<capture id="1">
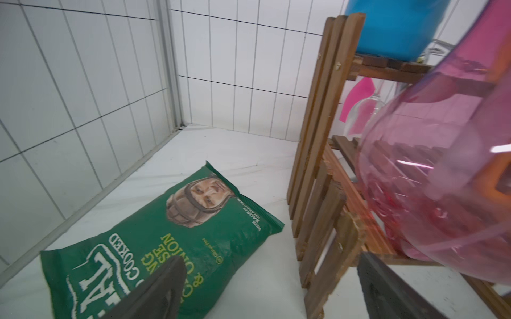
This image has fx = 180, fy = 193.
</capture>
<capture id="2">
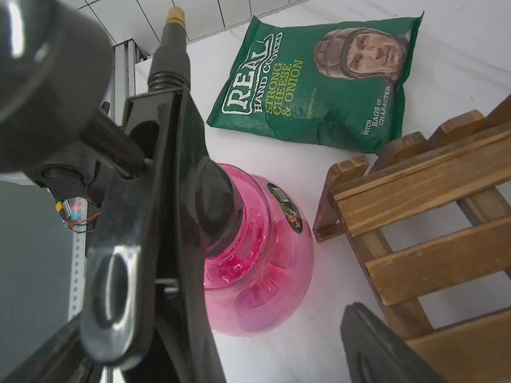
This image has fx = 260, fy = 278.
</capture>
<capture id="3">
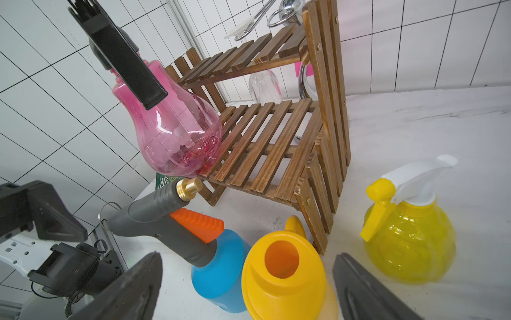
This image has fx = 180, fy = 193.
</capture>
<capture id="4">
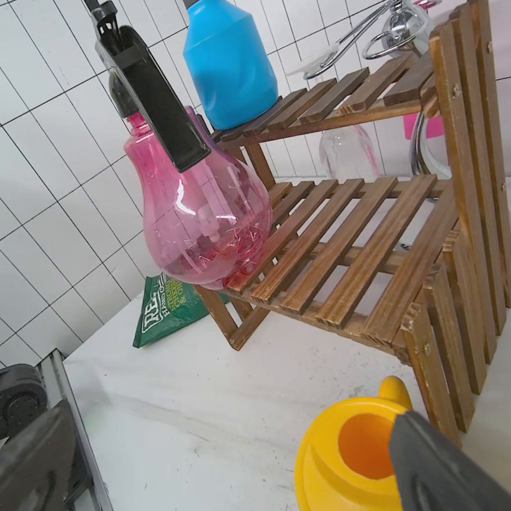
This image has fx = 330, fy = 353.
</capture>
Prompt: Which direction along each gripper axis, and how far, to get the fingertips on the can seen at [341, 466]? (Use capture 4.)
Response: 68 millimeters to the right, 130 millimeters down, 68 millimeters forward

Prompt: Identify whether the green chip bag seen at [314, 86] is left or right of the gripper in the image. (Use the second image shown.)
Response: right

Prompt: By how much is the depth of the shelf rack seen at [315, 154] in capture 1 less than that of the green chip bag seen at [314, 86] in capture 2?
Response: 115 millimeters

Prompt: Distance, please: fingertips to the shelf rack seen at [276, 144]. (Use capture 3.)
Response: 223 millimeters

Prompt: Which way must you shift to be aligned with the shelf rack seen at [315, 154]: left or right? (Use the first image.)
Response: right

